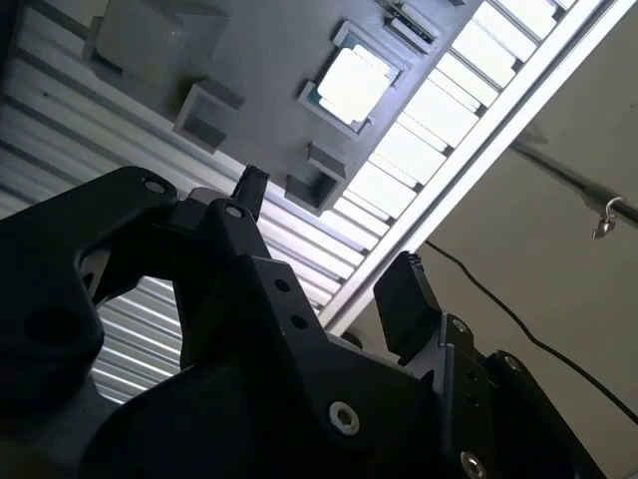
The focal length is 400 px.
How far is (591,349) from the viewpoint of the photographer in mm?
1544

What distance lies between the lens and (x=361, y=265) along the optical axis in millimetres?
387

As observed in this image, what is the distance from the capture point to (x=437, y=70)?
0.301m

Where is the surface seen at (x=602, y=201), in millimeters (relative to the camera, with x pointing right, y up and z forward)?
(332, 44, 455)

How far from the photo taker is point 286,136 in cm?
31.8

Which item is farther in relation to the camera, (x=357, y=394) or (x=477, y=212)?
(x=477, y=212)

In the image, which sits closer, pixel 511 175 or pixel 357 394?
pixel 357 394

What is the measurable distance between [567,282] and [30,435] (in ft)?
5.333

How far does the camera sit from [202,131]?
297mm

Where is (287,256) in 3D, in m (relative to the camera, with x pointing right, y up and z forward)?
(-0.030, -0.018, 0.383)

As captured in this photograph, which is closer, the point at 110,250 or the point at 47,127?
the point at 110,250

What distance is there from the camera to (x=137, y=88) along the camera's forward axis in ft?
0.989

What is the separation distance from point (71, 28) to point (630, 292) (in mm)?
1753

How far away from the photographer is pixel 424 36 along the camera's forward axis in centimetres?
26.2

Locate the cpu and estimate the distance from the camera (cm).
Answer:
(352,84), 28.5 cm

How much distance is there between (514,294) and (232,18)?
1.415 metres

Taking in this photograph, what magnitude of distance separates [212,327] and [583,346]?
1841mm

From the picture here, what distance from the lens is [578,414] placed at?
173.7 centimetres
